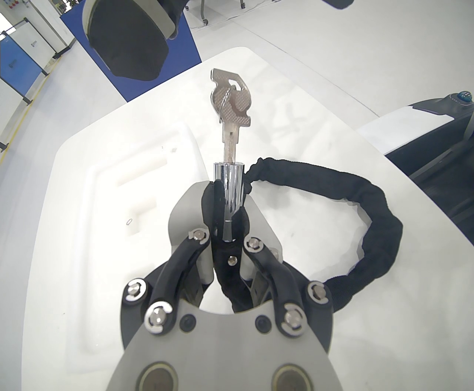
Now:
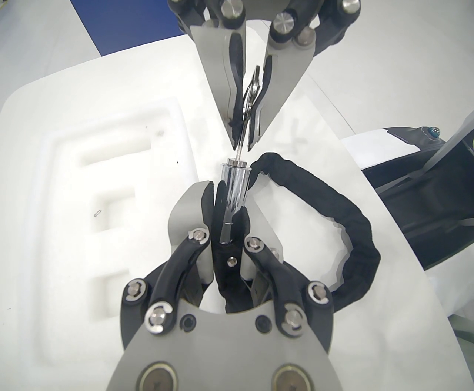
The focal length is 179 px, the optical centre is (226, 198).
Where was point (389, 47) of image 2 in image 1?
[399, 27]
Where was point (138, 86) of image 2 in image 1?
[156, 119]
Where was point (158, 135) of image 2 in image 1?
[172, 152]
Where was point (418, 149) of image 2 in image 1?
[452, 118]
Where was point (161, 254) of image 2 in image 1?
hidden
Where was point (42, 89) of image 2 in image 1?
[83, 137]
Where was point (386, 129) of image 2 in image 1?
[411, 106]
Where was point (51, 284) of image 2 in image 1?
[95, 285]
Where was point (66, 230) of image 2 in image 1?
[106, 239]
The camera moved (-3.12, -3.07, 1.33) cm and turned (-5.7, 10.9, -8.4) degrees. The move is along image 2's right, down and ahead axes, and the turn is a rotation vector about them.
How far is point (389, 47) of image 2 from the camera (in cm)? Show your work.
In image 1: (399, 27)
Lens distortion: too large to triangulate
Depth ≈ 137.0 cm
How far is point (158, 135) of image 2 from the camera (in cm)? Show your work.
In image 1: (172, 152)
Lens distortion: small
Without the rotation = (172, 152) rotated by (5.7, -10.9, 8.4) degrees = (139, 117)
Parallax in x = 139 - 158 = -19 px
Pixels from centre = 139 - 226 = -87 px
Depth = (focal length · move right - pixels from centre · move ahead) / parallax = (179 · (-3.12) - (-87) · 1.33) / (-19) = (-558.48 - (-115.71)) / (-19) = -442.77 / (-19) = 23.3 cm
